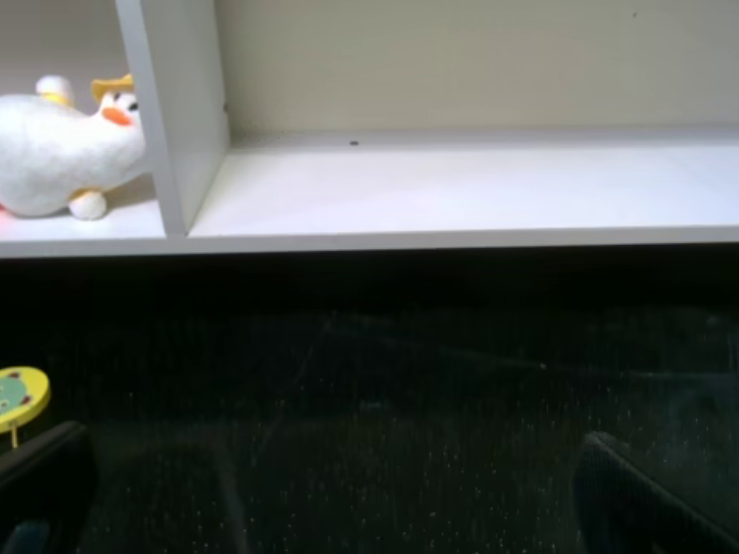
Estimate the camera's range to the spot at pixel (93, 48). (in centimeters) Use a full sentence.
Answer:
The spot at pixel (93, 48) has a depth from the camera of 39.6 centimeters.
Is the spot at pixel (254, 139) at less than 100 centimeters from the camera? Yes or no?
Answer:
Yes.
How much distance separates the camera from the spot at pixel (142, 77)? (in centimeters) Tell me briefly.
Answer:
The depth of the spot at pixel (142, 77) is 26.8 centimeters.
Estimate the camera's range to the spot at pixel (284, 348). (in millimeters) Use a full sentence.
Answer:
From the lens, the spot at pixel (284, 348) is about 344 millimeters away.
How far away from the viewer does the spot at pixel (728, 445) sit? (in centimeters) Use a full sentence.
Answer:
In camera coordinates, the spot at pixel (728, 445) has a depth of 28.6 centimeters.
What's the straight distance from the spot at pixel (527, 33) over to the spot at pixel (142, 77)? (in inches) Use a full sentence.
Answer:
The vector from the spot at pixel (527, 33) to the spot at pixel (142, 77) has a length of 12.4 inches.
